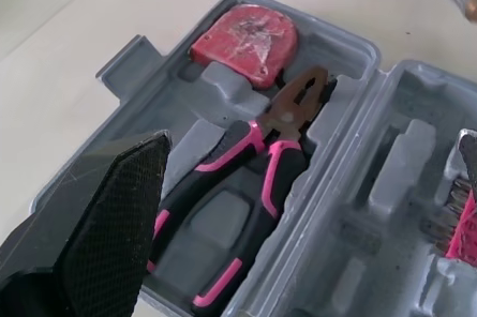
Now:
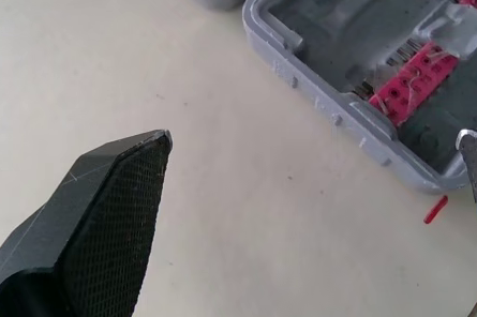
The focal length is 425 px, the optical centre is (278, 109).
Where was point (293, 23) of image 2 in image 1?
out of view
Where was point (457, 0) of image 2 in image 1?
[443, 250]
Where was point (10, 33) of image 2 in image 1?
out of view
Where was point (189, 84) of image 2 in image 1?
out of view
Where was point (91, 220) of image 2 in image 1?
on the gripper
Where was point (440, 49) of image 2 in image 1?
out of view
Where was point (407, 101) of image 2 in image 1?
out of view
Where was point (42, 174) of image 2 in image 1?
out of view
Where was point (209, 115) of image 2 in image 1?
out of view
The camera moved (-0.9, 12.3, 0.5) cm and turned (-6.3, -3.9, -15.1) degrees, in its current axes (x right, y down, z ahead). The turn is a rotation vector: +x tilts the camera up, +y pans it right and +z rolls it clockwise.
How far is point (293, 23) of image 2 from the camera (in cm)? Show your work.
Same point in image 1: out of view, so can't triangulate
Depth by eye: about 19.4 cm
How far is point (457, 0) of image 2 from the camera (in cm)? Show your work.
Same point in image 1: (443, 250)
Lens distortion: small
With the camera's turn undone = (443, 250) rotated by (6.3, 3.9, 15.1) degrees = (434, 244)
Shift in y = 244 - 0 = 244 px
Pixels from centre = 244 - 109 = 135 px
Depth = (focal length * move down - pixels from centre * move ahead) / shift = (425 * 12.3 - 135 * 0.5) / 244 = (5227.5 - 67.5) / 244 = 5160 / 244 = 21.1 cm
